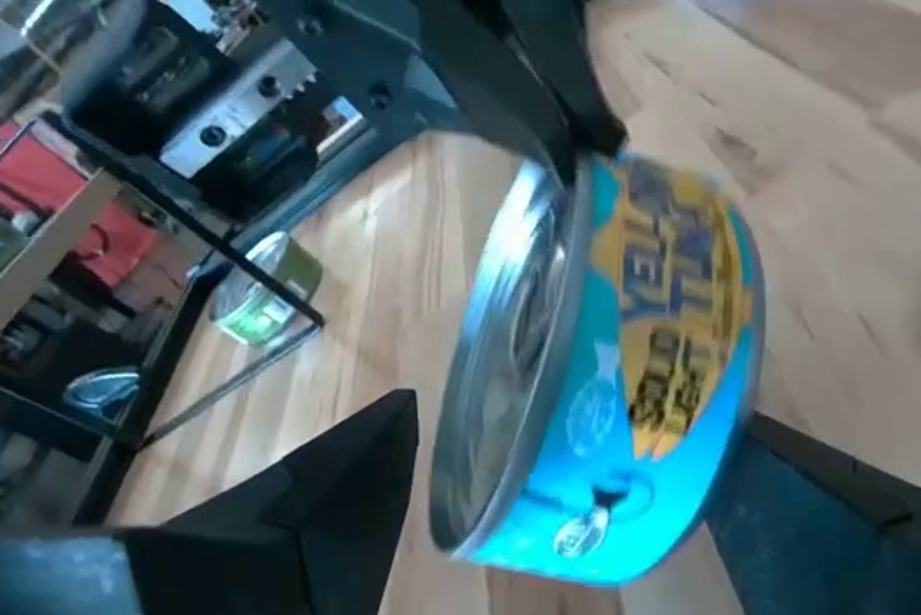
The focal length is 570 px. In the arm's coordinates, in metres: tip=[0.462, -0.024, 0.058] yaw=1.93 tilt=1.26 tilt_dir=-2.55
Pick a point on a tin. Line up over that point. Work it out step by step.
Tin: pixel (606, 366)
Where the gripper would land: (700, 549)
Error right in the picture ≈ 0.021 m, after correcting for the viewing angle (in raw pixels, the point is left of the landing spot)
Error up in the picture ≈ -0.015 m, after correcting for the viewing angle (in raw pixels, the point is above the landing spot)
Picture right, in the arm's axes = (cos(yaw), sin(yaw)) = (cos(1.93), sin(1.93)) = (-0.352, 0.936)
Picture up, in the arm's axes = (-sin(yaw), cos(yaw)) = (-0.936, -0.352)
Move = error right · picture right + error up · picture up = 0.021 · (-0.352, 0.936) + (-0.015) · (-0.936, -0.352) = (0.007, 0.025) m
New position = tip + move = (0.462, -0.024) + (0.007, 0.025) = (0.469, 0.001) m
Distance to move = √(0.007² + 0.025²) = 0.026 m
Lined up before moving (within 0.02 m)? 0.026 ≥ 0.02, so no
